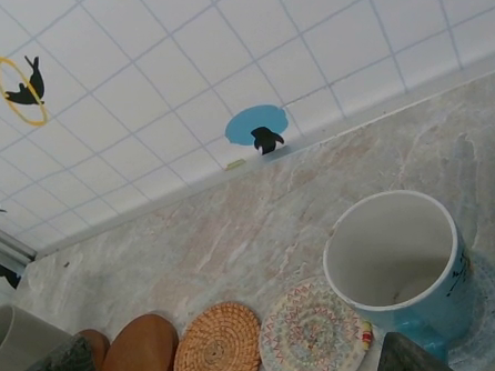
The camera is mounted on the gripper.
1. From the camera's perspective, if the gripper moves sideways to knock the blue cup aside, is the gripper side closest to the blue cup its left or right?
right
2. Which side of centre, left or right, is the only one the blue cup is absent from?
left
